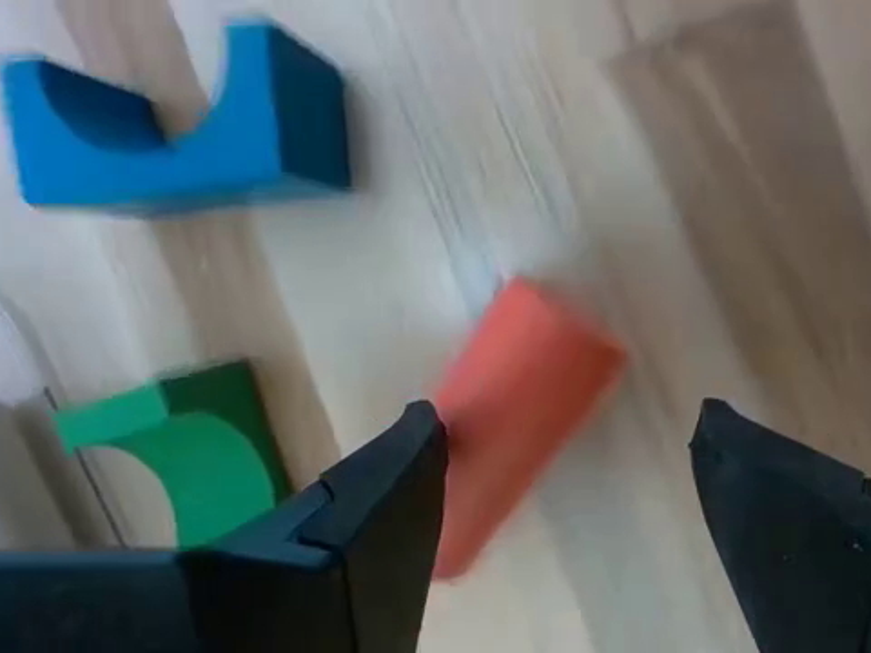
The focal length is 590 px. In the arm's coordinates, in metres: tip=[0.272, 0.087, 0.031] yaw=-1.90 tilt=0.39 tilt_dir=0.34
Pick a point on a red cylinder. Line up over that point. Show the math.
Red cylinder: pixel (518, 407)
Where the gripper would land: (574, 426)
Gap right in the image ≈ -0.010 m
Gap up in the image ≈ 0.005 m
Image right, in the arm's axes = (cos(yaw), sin(yaw)) = (cos(-1.90), sin(-1.90)) = (-0.323, -0.946)
Image up, in the arm's axes = (-sin(yaw), cos(yaw)) = (0.946, -0.323)
Move = gap right × image right + gap up × image up = -0.010 × (-0.323, -0.946) + 0.005 × (0.946, -0.323) = (0.008, 0.008) m
New position = tip + move = (0.272, 0.087) + (0.008, 0.008) = (0.280, 0.095) m
Distance to move = √(0.008² + 0.008²) = 0.011 m
Lined up before moving (within 0.02 m)? 0.011 < 0.02, so yes
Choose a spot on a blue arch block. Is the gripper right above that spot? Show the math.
Blue arch block: pixel (187, 144)
Where the gripper would land: (574, 426)
Gap right in the image ≈ -0.073 m
Gap up in the image ≈ 0.056 m
Image right, in the arm's axes = (cos(yaw), sin(yaw)) = (cos(-1.90), sin(-1.90)) = (-0.323, -0.946)
Image up, in the arm's axes = (-sin(yaw), cos(yaw)) = (0.946, -0.323)
Move = gap right × image right + gap up × image up = -0.073 × (-0.323, -0.946) + 0.056 × (0.946, -0.323) = (0.077, 0.051) m
New position = tip + move = (0.272, 0.087) + (0.077, 0.051) = (0.349, 0.138) m
Distance to move = √(0.077² + 0.051²) = 0.092 m
Lined up (within 0.02 m)? 0.092 ≥ 0.02, so no
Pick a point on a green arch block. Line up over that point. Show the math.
Green arch block: pixel (184, 452)
Where the gripper would land: (574, 426)
Gap right in the image ≈ -0.092 m
Gap up in the image ≈ -0.009 m
Image right, in the arm's axes = (cos(yaw), sin(yaw)) = (cos(-1.90), sin(-1.90)) = (-0.323, -0.946)
Image up, in the arm's axes = (-sin(yaw), cos(yaw)) = (0.946, -0.323)
Move = gap right × image right + gap up × image up = -0.092 × (-0.323, -0.946) + (-0.009) × (0.946, -0.323) = (0.021, 0.090) m
New position = tip + move = (0.272, 0.087) + (0.021, 0.090) = (0.293, 0.177) m
Distance to move = √(0.021² + 0.090²) = 0.092 m
Lined up before moving (within 0.02 m)? 0.092 ≥ 0.02, so no
